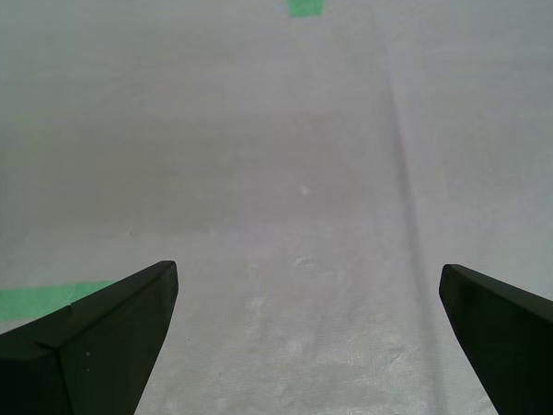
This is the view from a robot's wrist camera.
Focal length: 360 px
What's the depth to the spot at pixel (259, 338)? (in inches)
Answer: 8.8 in, roughly.
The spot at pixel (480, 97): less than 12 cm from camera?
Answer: No.
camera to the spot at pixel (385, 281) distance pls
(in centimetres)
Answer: Maybe 23.6 cm.
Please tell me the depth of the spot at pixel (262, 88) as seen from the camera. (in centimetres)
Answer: Its depth is about 26.4 cm.
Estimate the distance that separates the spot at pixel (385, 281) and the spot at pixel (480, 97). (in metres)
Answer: Roughly 0.166 m in a straight line.
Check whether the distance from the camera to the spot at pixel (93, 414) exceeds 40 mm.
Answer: Yes.
